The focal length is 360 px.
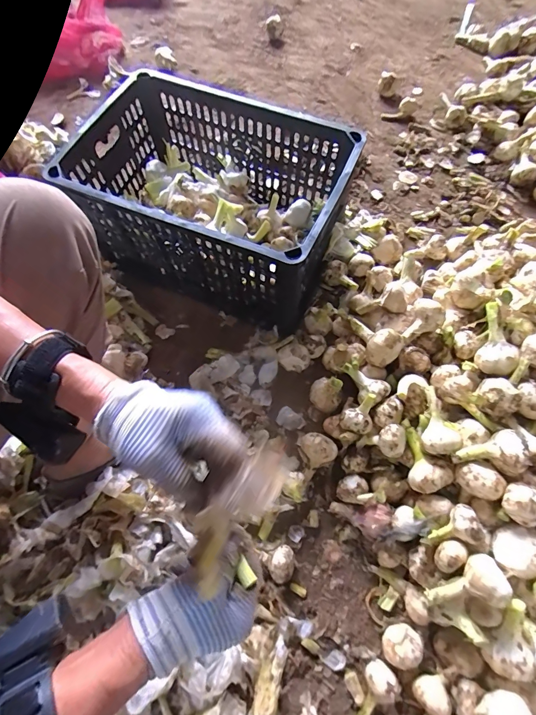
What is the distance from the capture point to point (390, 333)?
1.957 feet

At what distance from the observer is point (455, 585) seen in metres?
0.455

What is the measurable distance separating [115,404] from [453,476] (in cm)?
47.7

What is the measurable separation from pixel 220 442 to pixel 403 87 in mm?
1240

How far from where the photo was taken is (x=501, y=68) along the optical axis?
3.532ft

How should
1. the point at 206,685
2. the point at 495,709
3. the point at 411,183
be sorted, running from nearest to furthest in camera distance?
the point at 495,709 < the point at 206,685 < the point at 411,183

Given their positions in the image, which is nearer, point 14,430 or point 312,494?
point 14,430

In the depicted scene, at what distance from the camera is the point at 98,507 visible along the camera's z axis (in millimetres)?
528

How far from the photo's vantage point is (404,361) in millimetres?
617

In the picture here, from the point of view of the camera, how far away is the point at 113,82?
3.326ft

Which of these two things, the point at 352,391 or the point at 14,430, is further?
the point at 352,391

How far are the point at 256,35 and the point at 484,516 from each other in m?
1.492

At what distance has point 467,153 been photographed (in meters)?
0.949

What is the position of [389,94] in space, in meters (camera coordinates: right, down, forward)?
(0.357, -0.776, 1.057)

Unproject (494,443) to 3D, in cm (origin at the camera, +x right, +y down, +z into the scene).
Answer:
(31.7, 12.1, 50.1)

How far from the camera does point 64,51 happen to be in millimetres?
1023

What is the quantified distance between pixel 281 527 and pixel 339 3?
184.9 centimetres

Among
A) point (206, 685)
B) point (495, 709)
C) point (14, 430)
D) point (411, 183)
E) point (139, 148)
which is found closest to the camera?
point (14, 430)

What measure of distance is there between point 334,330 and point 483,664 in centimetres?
53.0

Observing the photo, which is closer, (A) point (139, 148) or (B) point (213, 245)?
(B) point (213, 245)

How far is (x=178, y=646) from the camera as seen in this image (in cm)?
26.3

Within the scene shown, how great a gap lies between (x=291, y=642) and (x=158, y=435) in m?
0.457

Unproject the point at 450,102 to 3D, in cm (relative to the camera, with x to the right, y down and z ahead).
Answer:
(52.1, -72.7, 102.1)
